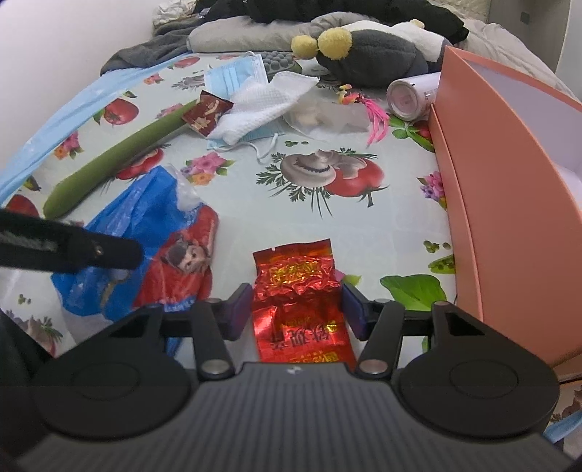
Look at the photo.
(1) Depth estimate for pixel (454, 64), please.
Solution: 214 mm
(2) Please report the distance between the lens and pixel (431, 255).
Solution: 192 mm
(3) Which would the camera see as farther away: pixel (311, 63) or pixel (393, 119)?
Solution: pixel (311, 63)
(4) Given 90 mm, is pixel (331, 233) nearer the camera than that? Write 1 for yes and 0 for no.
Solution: 0
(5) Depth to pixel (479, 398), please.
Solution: 38 mm
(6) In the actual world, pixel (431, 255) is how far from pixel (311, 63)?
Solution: 453 mm
